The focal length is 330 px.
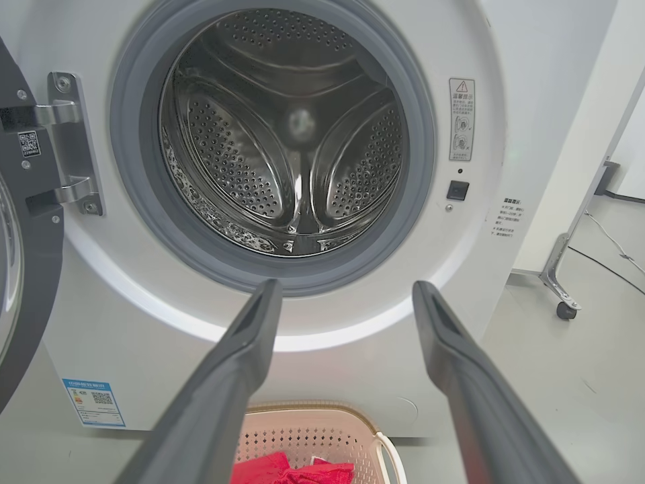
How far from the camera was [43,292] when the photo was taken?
31.9cm

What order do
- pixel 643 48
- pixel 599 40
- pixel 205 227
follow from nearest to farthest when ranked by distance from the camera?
1. pixel 599 40
2. pixel 205 227
3. pixel 643 48

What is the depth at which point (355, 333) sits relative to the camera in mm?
427

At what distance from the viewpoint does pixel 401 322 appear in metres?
0.419

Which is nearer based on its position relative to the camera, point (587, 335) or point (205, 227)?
point (205, 227)

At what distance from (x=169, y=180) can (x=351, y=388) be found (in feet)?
1.245

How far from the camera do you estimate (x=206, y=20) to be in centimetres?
32.7

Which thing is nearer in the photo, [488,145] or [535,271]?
[488,145]

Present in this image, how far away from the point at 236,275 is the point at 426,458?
1.710 feet

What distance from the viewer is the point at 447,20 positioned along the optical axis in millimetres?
281

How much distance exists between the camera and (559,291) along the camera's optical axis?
990 mm

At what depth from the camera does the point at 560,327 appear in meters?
0.925

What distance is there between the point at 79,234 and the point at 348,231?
301mm

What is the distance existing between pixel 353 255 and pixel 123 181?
26.1 cm

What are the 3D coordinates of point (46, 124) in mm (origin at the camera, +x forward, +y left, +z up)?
(312, 248, 106)

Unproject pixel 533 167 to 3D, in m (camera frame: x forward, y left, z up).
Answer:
(0.324, -0.220, 0.077)

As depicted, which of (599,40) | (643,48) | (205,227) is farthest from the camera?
(643,48)

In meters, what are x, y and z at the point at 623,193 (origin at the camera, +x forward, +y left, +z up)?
(2.696, -2.733, 0.447)

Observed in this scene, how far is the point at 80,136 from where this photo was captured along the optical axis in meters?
0.341

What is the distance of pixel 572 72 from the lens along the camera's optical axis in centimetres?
28.6

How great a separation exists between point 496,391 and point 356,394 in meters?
0.479

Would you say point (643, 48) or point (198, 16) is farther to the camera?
point (643, 48)

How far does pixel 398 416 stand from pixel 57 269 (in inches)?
19.97
